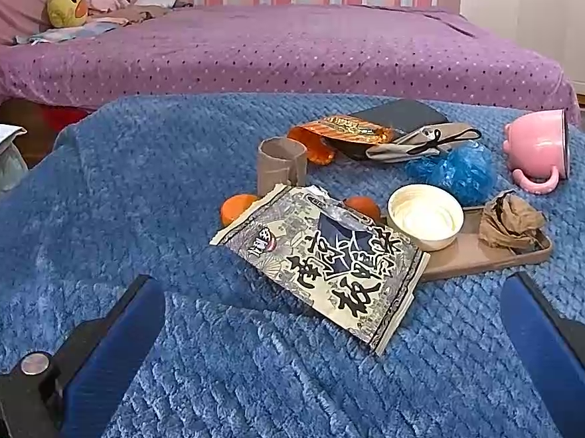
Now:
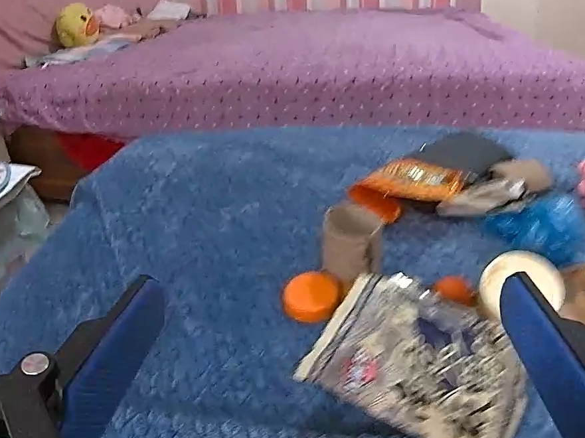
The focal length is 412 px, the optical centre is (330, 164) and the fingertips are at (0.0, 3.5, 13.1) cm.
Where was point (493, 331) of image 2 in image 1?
[390, 235]
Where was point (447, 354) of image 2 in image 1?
[345, 245]
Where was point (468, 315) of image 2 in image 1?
[369, 221]
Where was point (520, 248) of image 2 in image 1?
[431, 183]
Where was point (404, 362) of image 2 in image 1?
[303, 244]
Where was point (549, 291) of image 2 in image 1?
[451, 215]
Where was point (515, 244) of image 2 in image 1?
[428, 181]
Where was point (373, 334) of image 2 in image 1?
[279, 220]
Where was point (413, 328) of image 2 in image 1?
[316, 222]
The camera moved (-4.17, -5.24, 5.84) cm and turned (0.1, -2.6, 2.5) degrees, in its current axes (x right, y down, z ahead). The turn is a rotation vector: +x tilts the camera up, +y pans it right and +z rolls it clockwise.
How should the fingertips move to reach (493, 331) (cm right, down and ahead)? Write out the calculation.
In image 1: (390, 235)
Lens distortion: too large to triangulate
Estimated depth ~ 21.6 cm
Right of the camera ~ 9.7 cm
Down from the camera ~ 9.9 cm
From the fingertips = (right, down, depth) - fingertips = (9.7, 9.9, 21.6) - (0.0, 3.5, 13.1) = (9.7, 6.4, 8.5) cm
Is that point where the fingertips would close? no
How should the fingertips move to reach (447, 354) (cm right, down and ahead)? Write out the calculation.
In image 1: (345, 245)
Lens distortion: too large to triangulate
Estimated depth ~ 20.2 cm
Right of the camera ~ 6.5 cm
Down from the camera ~ 10.5 cm
From the fingertips = (right, down, depth) - fingertips = (6.5, 10.5, 20.2) - (0.0, 3.5, 13.1) = (6.5, 7.0, 7.1) cm
Is that point where the fingertips would close? no
